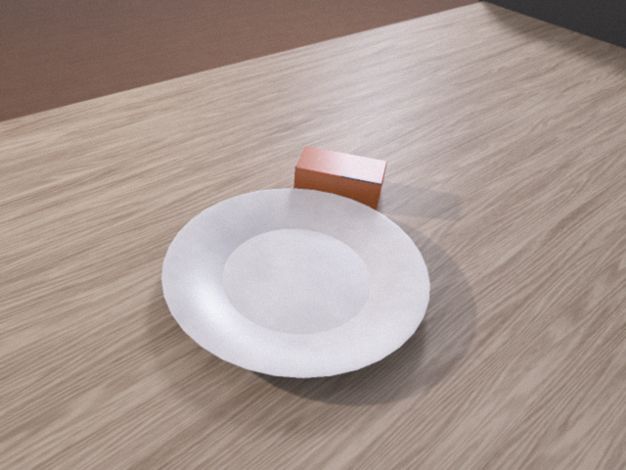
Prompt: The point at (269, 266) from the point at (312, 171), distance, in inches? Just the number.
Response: 4.3

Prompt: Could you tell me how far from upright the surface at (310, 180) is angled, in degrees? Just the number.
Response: 0

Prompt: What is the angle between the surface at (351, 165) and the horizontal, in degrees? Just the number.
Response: 0

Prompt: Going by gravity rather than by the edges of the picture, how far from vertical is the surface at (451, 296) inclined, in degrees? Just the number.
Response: 90

